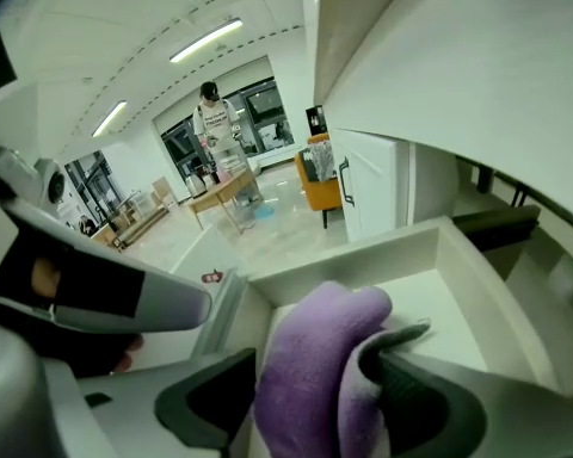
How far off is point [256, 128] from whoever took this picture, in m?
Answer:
around 4.189 m
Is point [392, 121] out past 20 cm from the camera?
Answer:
no
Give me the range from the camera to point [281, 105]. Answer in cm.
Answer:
around 384.8 cm
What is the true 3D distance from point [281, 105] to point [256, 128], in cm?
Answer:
around 77.7 cm
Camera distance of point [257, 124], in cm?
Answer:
around 413.7 cm
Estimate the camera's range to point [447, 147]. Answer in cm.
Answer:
around 6.6 cm
